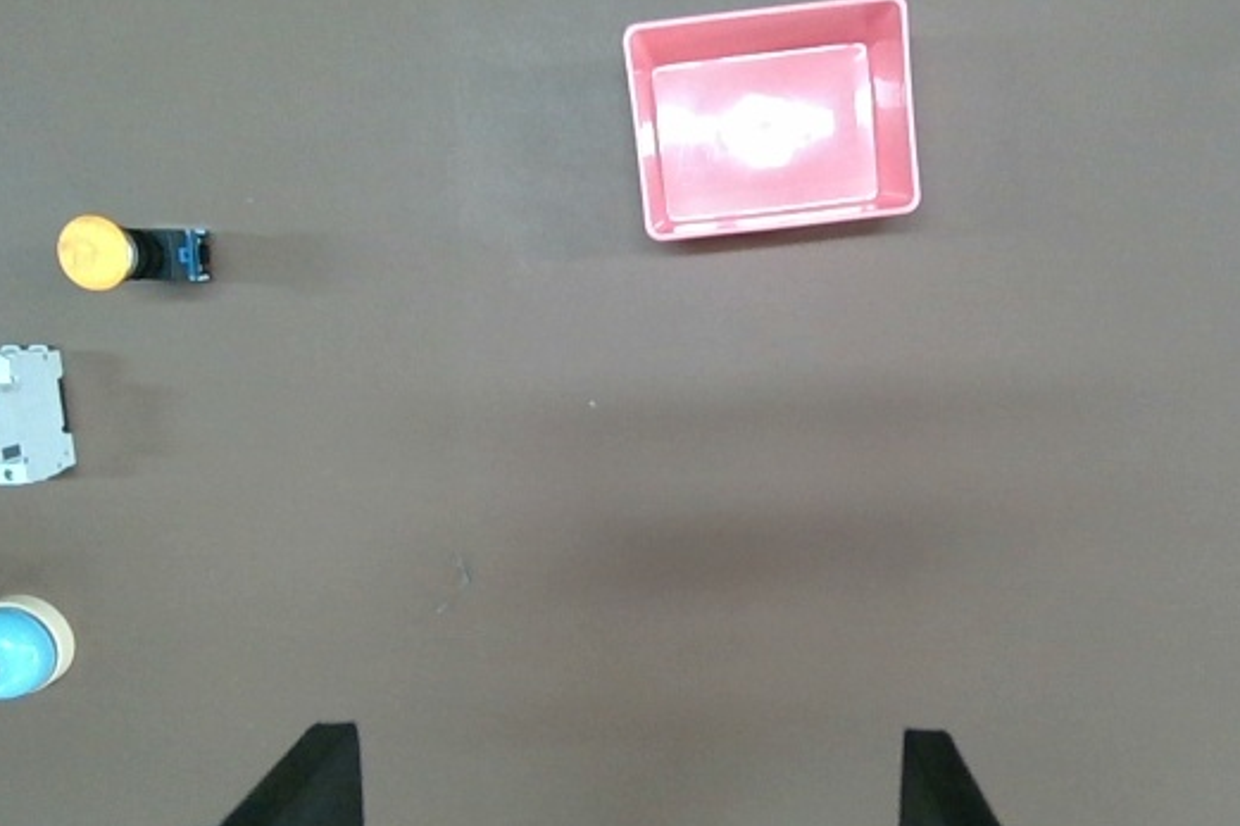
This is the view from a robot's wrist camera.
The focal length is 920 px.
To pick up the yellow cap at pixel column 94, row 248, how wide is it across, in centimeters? Close to 3.9 cm.
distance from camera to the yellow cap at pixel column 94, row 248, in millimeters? Roughly 472 mm.
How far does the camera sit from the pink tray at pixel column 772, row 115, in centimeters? Roughly 53.8 cm from the viewpoint.
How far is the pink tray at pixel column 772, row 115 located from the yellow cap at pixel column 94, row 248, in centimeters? Roughly 37.3 cm in a straight line.
